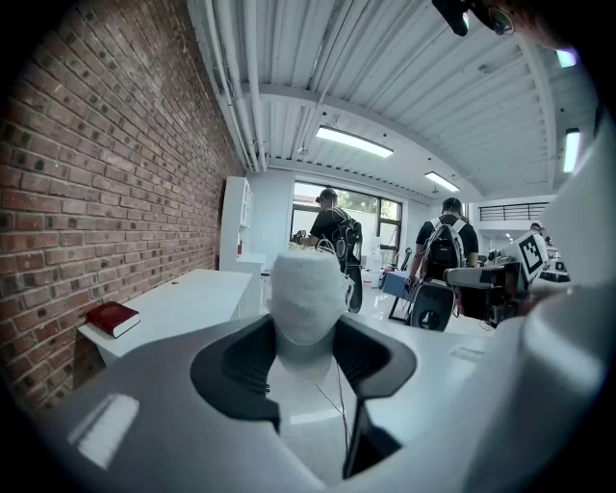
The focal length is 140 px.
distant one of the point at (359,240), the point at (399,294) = point at (399,294)
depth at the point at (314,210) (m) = 3.64
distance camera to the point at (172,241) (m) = 0.89
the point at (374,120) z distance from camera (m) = 1.40
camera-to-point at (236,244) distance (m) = 1.83
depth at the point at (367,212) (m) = 4.04
